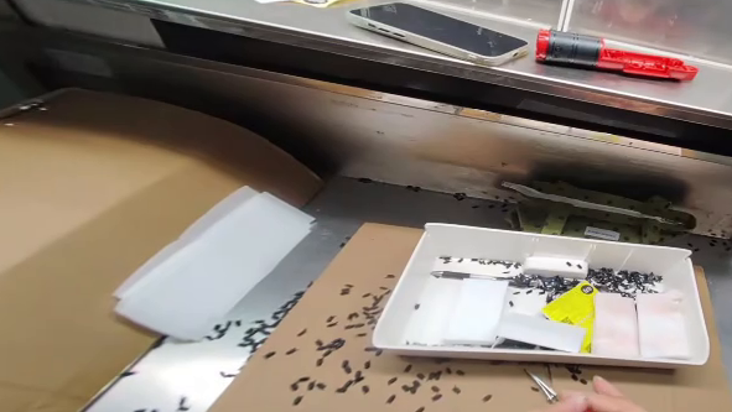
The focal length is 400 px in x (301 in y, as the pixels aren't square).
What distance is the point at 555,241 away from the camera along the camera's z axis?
53.8 centimetres

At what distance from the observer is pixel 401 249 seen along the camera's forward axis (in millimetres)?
698

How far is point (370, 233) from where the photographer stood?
28.96 inches

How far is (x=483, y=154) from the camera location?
2.080ft

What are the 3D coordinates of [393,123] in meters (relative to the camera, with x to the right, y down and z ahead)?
(0.028, -0.158, 0.661)

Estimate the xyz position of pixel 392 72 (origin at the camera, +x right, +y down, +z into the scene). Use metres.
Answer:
(0.021, -0.232, 0.588)

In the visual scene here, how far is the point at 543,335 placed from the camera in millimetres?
508

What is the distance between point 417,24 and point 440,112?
0.17 metres

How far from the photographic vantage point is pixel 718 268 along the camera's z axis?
537mm

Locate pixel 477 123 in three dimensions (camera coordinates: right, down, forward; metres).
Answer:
(0.131, -0.150, 0.584)

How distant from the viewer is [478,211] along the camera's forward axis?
0.73 meters

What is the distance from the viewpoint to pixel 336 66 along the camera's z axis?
62.4 centimetres

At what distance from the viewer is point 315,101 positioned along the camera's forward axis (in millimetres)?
700

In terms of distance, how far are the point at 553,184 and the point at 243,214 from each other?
0.42m
